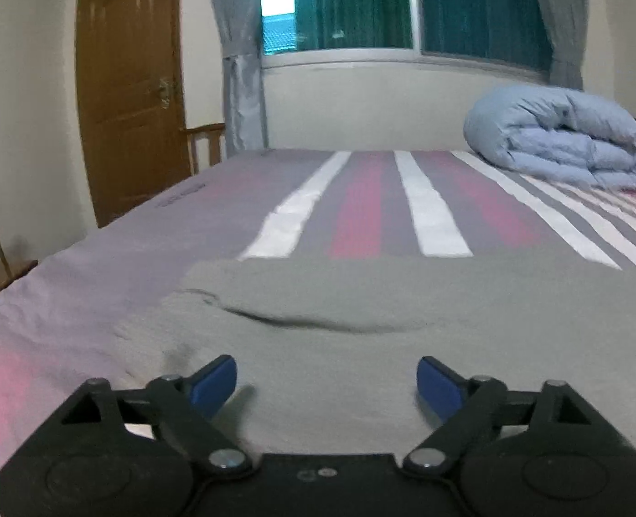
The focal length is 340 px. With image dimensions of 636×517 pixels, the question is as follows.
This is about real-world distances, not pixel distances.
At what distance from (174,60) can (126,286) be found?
1688mm

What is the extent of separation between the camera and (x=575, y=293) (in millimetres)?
236

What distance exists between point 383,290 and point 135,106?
1.948 m

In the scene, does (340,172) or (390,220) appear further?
(340,172)

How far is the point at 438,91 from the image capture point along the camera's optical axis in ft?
4.779

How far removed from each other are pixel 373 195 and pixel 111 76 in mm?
1904

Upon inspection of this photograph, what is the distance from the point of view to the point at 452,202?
1.648ft

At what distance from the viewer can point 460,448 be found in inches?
2.30

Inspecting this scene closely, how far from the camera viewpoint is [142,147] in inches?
66.64

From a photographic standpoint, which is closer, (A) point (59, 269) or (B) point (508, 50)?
(A) point (59, 269)

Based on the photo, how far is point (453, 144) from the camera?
1543 millimetres

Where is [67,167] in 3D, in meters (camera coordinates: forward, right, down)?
(1.704, -1.641, -0.621)

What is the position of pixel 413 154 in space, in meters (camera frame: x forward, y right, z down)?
(1.026, 0.304, -0.339)

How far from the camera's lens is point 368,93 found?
1.511 metres

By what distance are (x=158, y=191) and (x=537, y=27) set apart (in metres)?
2.345

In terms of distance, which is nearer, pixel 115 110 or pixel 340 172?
pixel 340 172

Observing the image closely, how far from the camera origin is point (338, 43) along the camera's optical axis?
1.450 meters

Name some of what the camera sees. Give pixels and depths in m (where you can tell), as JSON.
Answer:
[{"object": "wooden door", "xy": [126, 107], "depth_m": 1.592}, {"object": "rolled blue duvet", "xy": [555, 139], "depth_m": 0.680}, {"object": "striped bed sheet", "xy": [368, 198], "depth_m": 0.540}, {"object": "curtained window", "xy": [409, 12]}]
